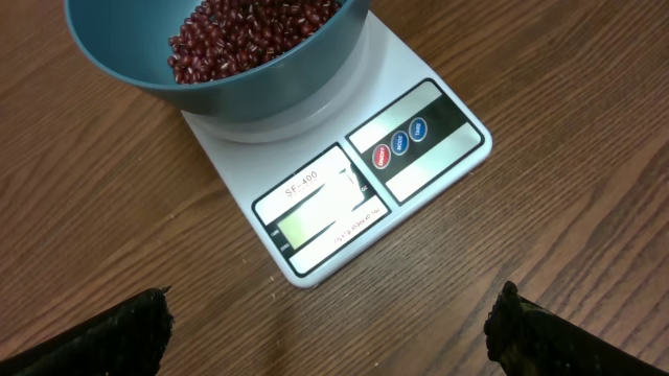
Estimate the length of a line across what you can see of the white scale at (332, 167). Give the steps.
Real span ≈ 15.0 cm
Opposite edges: (239, 206), (436, 75)
Span in the image = √((436 - 239)² + (206 - 75)²) = 237 px
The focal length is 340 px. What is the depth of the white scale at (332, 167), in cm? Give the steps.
Depth = focal length × real span / span in the image = 340 × 15.0 / 237 = 21.5 cm
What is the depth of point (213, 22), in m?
0.229
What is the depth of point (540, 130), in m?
0.219
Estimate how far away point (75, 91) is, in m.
0.290
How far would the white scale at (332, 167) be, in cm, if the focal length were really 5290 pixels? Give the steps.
Depth = focal length × real span / span in the image = 5290 × 15.0 / 237 = 334.8 cm
